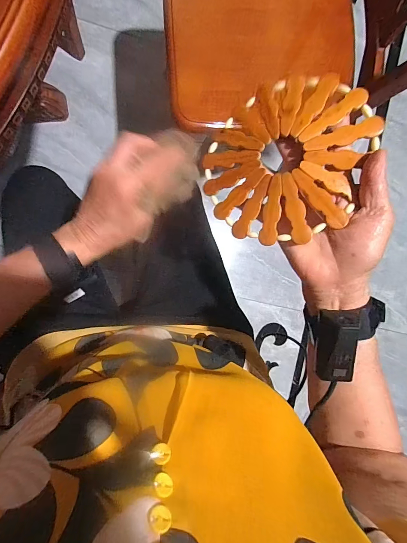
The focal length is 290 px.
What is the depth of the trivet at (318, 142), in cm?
29.0
